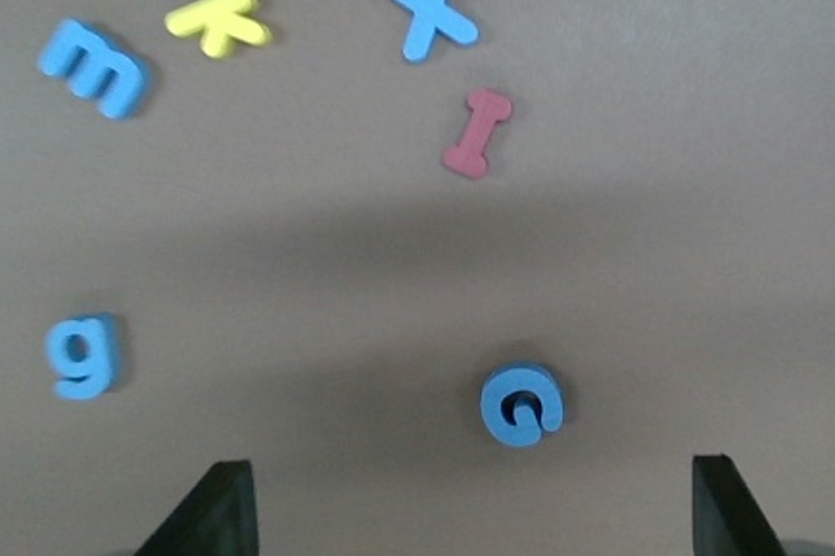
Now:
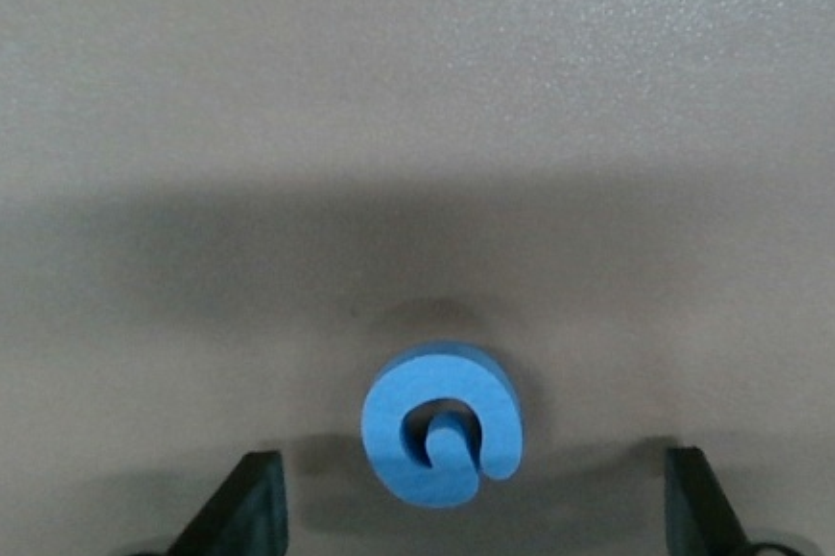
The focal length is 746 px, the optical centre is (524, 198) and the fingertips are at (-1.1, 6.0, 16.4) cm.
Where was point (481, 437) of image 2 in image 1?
[542, 409]
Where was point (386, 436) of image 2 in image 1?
[493, 408]
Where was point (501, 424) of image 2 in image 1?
[552, 403]
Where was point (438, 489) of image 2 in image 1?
[520, 437]
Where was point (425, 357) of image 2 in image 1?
[513, 370]
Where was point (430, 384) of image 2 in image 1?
[516, 383]
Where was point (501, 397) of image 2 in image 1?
[552, 390]
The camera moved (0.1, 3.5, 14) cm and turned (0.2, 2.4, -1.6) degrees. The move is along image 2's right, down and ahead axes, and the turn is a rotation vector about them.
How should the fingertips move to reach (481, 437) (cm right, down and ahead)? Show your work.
Same point in image 1: (542, 409)
Lens distortion: small, but the point shifts too little to triangulate reliably
Estimated depth ~ 15.3 cm
Right of the camera = (x - centre x) * depth / focal length = (481 - 524) * 15.3 / 746 = -0.9 cm
Down from the camera = (y - centre y) * depth / focal length = (437 - 198) * 15.3 / 746 = 4.9 cm
Offset = (right, down, depth) - fingertips = (-0.9, 4.9, 15.3) - (-1.1, 6.0, 16.4) = (0.2, -1.1, -1.1) cm
Between the fingers? maybe
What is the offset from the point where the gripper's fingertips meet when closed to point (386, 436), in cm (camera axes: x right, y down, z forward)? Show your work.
Same point in image 1: (493, 408)
Lens distortion: small
With the camera's turn undone = (493, 408) rotated by (-0.2, -2.4, 1.6) degrees = (456, 410)
Disparity in x = 456 - 386 = 70 px
Pixels from centre = 456 - 524 = -68 px
Depth = (focal length * move right - pixels from centre * move ahead) / disparity = (746 * 0.1 - (-68) * 14) / 70 = (74.6 - (-952)) / 70 = 1026.6 / 70 = 14.7 cm
Right of the camera = (x - centre x) * depth / focal length = (386 - 524) * 14.7 / 746 = -2.7 cm
Down from the camera = (y - centre y) * depth / focal length = (436 - 198) * 14.7 / 746 = 4.7 cm
Offset = (right, down, depth) - fingertips = (-2.7, 4.7, 14.7) - (-1.1, 6.0, 16.4) = (-1.6, -1.3, -1.7) cm
Between the fingers? maybe
